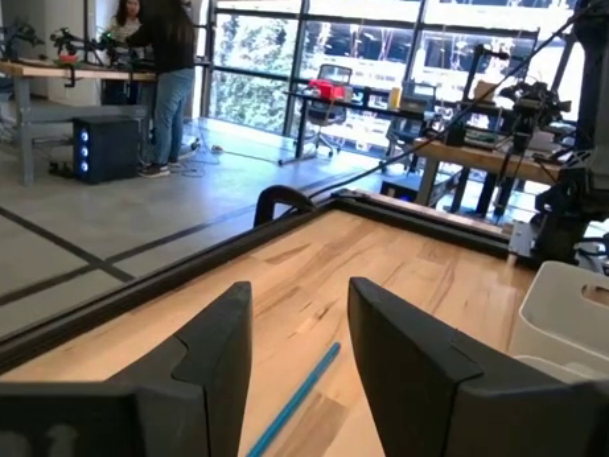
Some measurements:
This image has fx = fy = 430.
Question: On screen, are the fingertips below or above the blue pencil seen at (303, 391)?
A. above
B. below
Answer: A

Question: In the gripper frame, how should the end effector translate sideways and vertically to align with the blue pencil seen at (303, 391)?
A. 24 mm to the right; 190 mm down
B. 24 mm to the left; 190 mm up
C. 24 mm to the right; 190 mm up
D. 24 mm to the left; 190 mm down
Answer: A

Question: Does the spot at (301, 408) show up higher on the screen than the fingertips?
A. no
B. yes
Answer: A

